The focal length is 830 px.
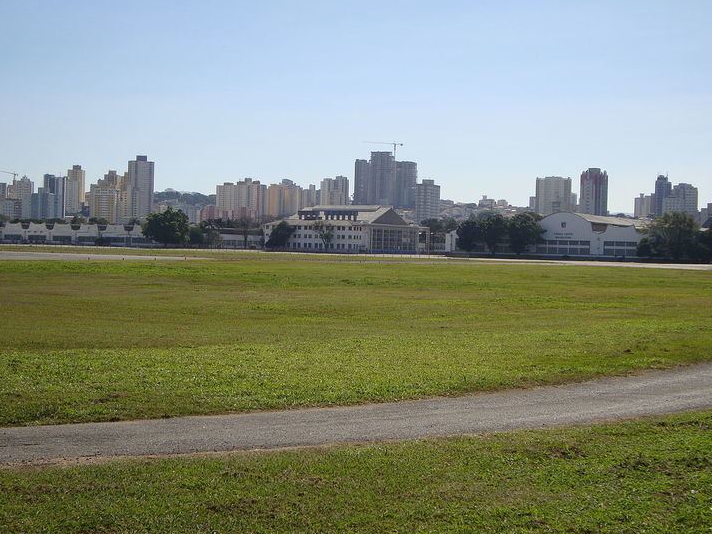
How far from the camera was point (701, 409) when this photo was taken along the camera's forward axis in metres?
15.3

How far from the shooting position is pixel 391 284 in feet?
181

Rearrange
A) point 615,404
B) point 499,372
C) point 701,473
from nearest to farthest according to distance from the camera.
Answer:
point 701,473
point 615,404
point 499,372

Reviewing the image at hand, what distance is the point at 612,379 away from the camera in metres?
18.6

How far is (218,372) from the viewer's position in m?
17.7

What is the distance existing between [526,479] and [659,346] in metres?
15.0

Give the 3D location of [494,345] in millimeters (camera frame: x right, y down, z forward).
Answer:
(3946, 2238, 23612)

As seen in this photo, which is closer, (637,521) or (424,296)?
(637,521)

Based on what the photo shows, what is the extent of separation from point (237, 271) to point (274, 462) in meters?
54.7

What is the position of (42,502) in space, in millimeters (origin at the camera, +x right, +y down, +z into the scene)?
(-3496, 2627, 9265)

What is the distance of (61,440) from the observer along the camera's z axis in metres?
12.1

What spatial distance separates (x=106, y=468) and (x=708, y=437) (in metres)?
8.80

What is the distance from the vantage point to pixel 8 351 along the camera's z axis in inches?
807

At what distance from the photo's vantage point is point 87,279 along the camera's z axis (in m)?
52.9

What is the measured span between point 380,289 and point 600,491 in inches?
1583

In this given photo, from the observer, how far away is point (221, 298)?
135 ft

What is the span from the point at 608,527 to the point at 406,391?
7.59 m

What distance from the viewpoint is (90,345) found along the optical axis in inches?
874

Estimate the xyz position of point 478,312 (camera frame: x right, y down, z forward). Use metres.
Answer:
(5.34, 1.99, 36.15)

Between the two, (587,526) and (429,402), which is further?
(429,402)

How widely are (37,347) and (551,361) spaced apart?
13.2 metres

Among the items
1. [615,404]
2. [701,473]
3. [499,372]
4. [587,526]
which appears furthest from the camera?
[499,372]
